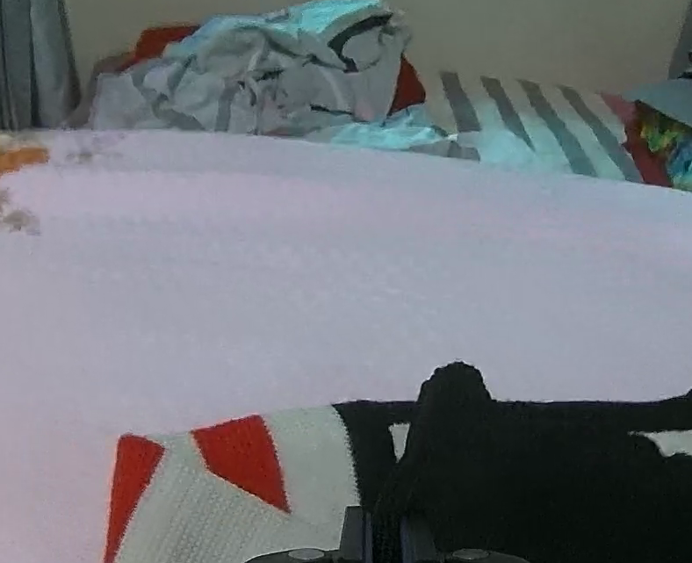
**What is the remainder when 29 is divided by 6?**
Five

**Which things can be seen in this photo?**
A knitted item in red, white and black, a pale flat surface, a heap of crumpled fabric, striped fabric, a grey curtain-like cloth, a plain wall and the gripper are visible.

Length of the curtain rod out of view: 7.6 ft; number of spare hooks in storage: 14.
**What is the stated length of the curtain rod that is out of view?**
7.6 ft

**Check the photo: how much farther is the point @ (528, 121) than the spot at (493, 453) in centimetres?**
About 114.4 cm.

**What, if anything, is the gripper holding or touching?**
Black knitted fabric

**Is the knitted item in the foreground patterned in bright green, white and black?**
No, the knitted item is patterned in red, white and black.

